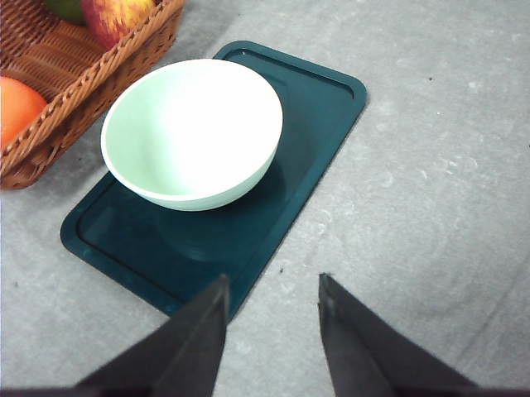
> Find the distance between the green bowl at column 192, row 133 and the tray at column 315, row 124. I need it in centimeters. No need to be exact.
roughly 11 cm
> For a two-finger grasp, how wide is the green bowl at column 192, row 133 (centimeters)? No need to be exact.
Close to 13 cm.
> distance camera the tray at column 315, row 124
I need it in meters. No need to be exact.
Close to 0.34 m.
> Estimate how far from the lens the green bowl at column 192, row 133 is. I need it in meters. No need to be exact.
Roughly 0.33 m from the viewpoint.
